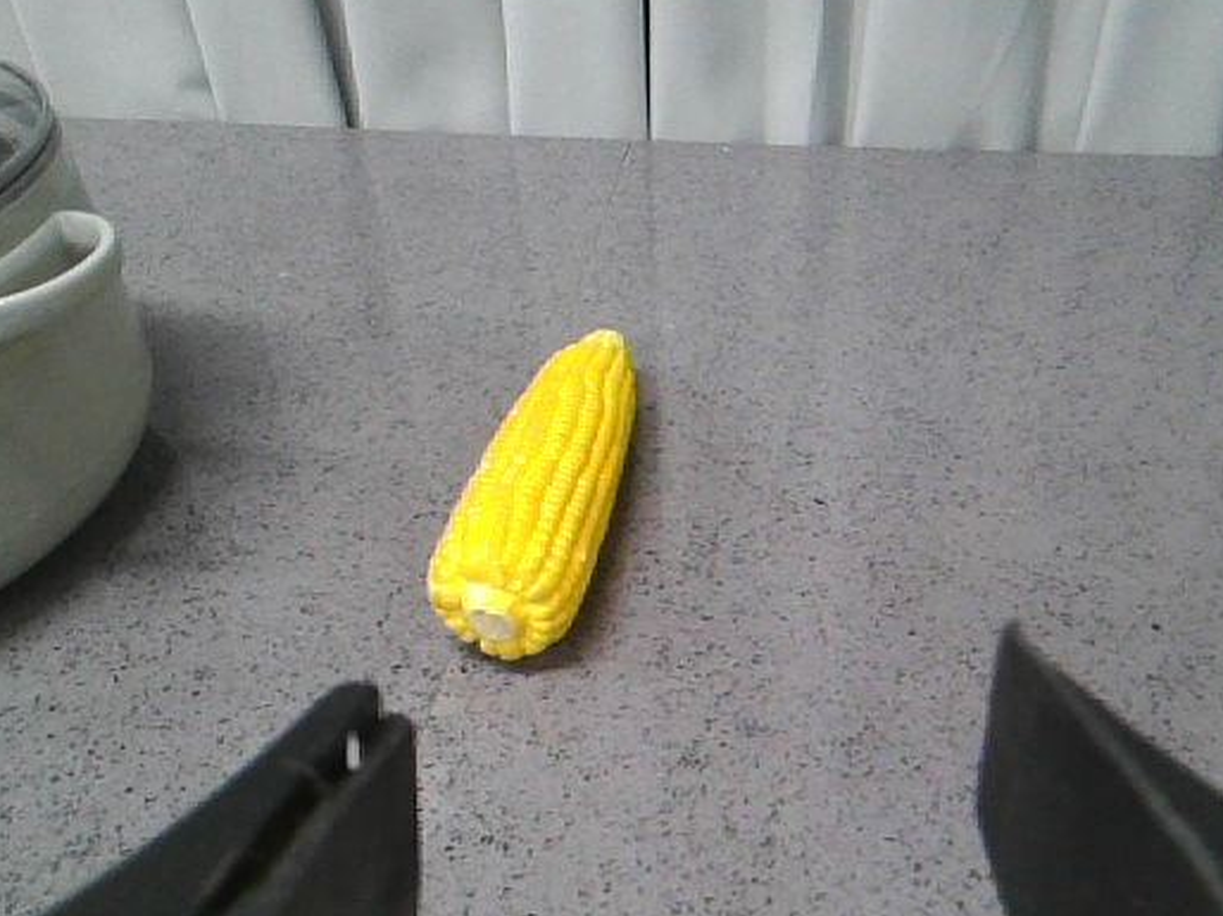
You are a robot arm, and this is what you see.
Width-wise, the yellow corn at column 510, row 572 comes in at 4.8 centimetres.
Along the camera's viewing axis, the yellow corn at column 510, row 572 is 36.5 centimetres out.
